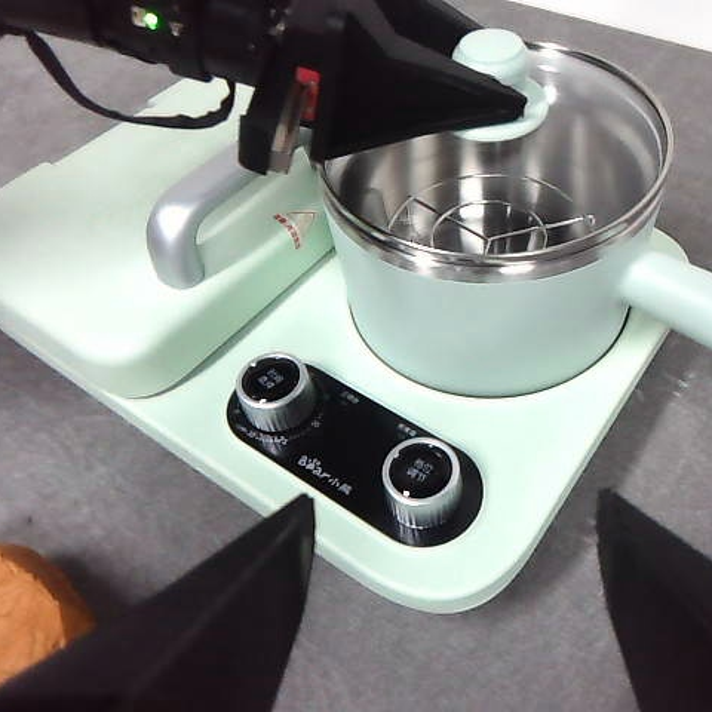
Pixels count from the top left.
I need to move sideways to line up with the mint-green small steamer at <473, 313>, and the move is 0.3 inches right.
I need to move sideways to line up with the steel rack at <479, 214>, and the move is 0.5 inches right.
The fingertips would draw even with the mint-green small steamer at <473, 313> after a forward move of 6.3 inches.
